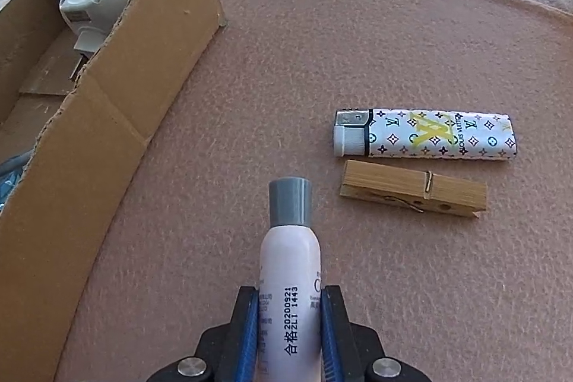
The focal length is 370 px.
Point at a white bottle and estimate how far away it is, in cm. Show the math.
Pixel: (288, 349)
Endpoints: (259, 286), (320, 286)
Size in pixels = 320 − 259 = 61 px
Real size ≈ 1.9 cm
Depth = focal length × real size / size in pixels = 370 × 1.9 / 61 = 11.5 cm
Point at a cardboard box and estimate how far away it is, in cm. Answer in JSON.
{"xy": [11, 94], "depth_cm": 21.3}
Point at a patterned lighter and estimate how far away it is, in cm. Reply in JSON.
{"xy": [361, 131], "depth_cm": 14.8}
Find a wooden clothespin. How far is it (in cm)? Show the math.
Pixel: (420, 190)
Endpoints: (412, 209), (417, 170)
Size in pixels = √((417 − 412)² + (209 − 170)²) = 39 px
Real size ≈ 1.5 cm
Depth = focal length × real size / size in pixels = 370 × 1.5 / 39 = 14.2 cm
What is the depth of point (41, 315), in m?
0.122
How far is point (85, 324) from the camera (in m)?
0.145
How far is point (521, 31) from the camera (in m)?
0.169
